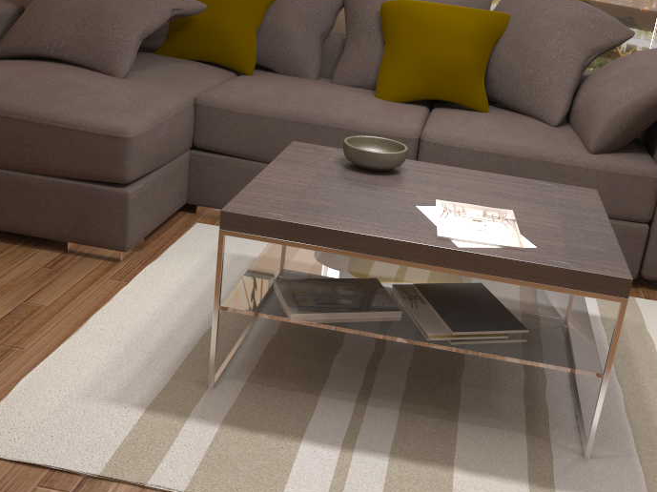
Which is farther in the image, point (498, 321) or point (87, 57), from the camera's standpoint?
point (87, 57)

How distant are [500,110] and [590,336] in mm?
1862

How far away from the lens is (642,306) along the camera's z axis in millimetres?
3438

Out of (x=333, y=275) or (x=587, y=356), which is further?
(x=333, y=275)

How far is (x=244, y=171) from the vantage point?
3.75 metres

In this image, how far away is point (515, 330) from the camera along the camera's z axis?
2.43 meters

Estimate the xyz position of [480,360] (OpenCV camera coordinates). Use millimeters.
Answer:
(511, 387, 2837)

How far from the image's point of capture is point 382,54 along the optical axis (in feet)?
13.7

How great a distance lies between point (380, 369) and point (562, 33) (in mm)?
2014

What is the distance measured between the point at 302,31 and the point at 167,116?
1.22 metres

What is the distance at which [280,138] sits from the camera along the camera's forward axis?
3.66 metres

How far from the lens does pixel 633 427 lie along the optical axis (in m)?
2.53

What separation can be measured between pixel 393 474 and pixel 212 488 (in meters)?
0.46

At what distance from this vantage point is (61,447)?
218 centimetres

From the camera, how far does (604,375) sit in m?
2.26

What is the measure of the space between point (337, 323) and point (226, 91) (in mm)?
1754

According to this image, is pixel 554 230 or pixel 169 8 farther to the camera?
pixel 169 8

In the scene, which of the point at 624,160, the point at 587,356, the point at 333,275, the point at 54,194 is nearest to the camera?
the point at 587,356

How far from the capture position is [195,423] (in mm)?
2335

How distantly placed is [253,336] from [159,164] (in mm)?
961

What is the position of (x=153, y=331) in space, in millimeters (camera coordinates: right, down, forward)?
(-563, 275, 2792)

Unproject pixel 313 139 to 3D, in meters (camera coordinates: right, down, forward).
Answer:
(-0.06, -0.46, 3.63)

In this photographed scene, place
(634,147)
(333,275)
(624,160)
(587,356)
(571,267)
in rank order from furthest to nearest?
(634,147)
(624,160)
(333,275)
(587,356)
(571,267)
